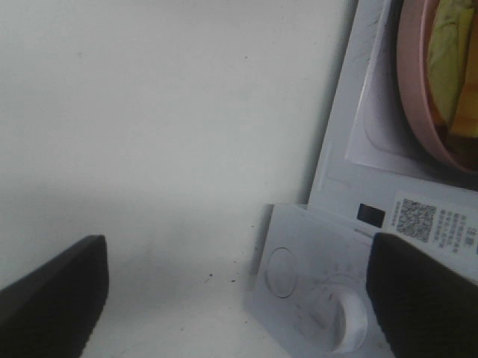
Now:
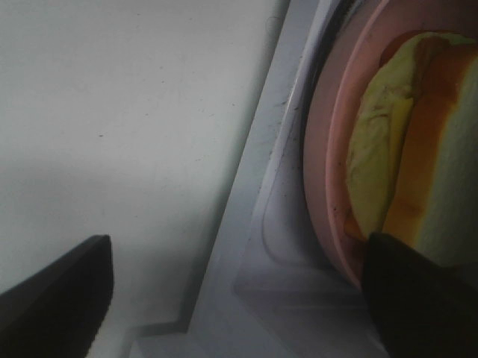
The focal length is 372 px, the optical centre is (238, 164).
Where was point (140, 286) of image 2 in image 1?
[267, 175]
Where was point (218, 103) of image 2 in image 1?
[315, 33]
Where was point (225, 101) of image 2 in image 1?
[319, 31]
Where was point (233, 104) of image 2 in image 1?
[325, 34]
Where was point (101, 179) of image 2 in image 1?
[241, 89]
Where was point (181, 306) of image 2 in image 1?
[294, 193]
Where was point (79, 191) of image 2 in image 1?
[228, 97]
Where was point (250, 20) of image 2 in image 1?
out of view
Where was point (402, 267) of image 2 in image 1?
on the gripper
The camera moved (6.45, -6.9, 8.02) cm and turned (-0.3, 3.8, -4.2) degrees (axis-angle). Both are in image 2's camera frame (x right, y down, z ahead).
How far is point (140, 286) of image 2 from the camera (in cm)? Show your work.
Same point in image 1: (267, 175)
Lens distortion: small
Corrected for the turn = (267, 175) rotated by (0.3, -3.8, 4.2) degrees = (241, 174)
Parallax in y = 174 - 286 = -112 px
Pixels from centre = 174 - 164 = 10 px
Depth = (focal length * move down - pixels from centre * move ahead) / parallax = (372 * (-6.9) - 10 * 8.02) / (-112) = (-2566.8 - 80.2) / (-112) = -2647 / (-112) = 23.6 cm
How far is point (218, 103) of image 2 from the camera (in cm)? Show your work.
Same point in image 1: (315, 33)
Lens distortion: small
Corrected for the turn = (315, 33) rotated by (0.3, -3.8, 4.2) degrees = (299, 37)
Parallax in x = 299 - 218 = 81 px
Pixels from centre = 299 - 238 = 61 px
Depth = (focal length * move right - pixels from centre * move ahead) / parallax = (372 * 6.45 - 61 * 8.02) / 81 = (2399.4 - 489.22) / 81 = 1910.18 / 81 = 23.6 cm
